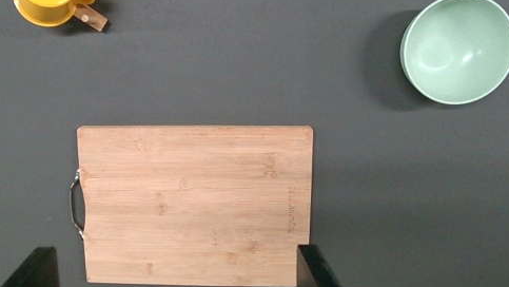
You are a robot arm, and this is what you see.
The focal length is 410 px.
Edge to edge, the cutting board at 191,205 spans 32.3 cm.
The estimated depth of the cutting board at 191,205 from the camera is 58.6 cm.
